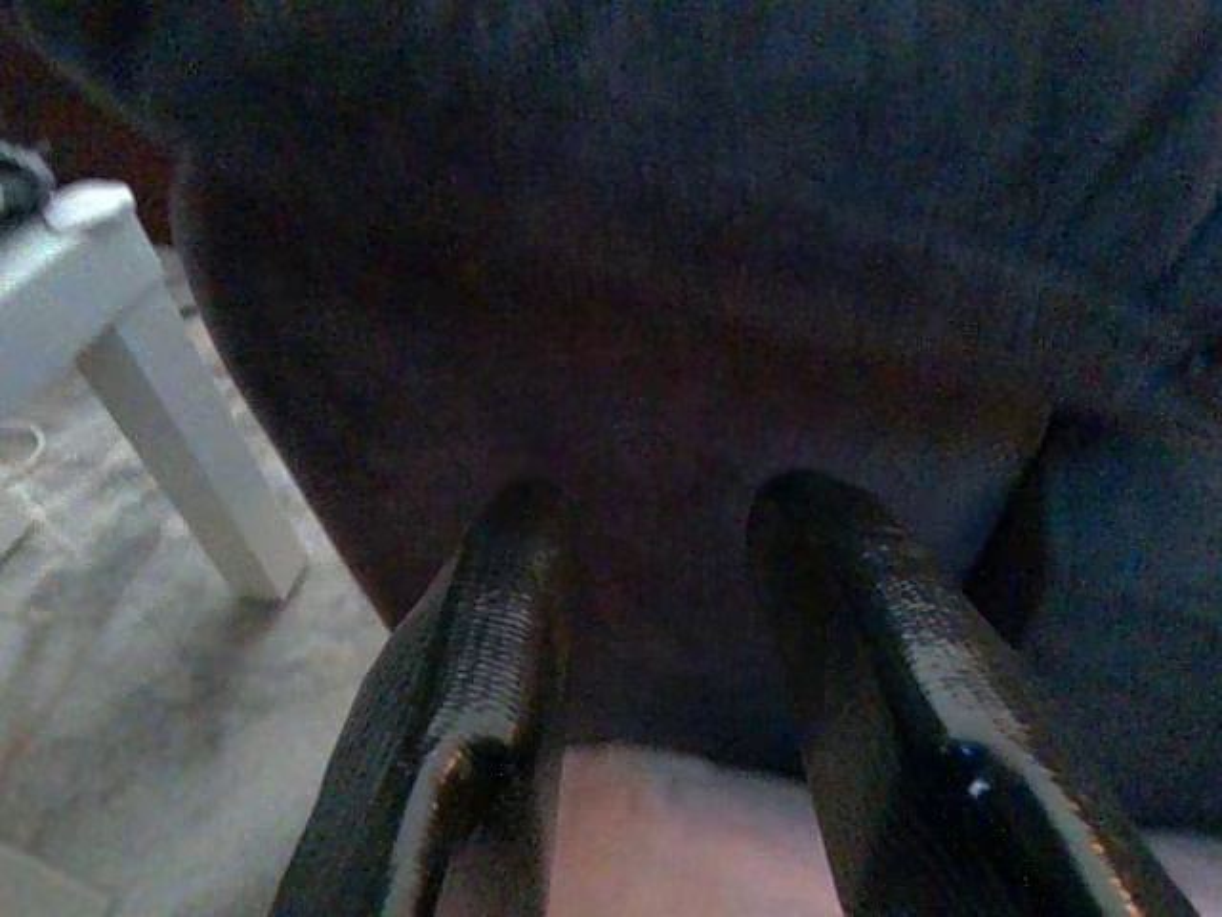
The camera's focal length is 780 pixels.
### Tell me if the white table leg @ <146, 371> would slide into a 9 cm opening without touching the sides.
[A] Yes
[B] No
A

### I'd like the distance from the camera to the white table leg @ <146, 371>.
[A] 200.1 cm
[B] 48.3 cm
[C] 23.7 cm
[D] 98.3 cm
B

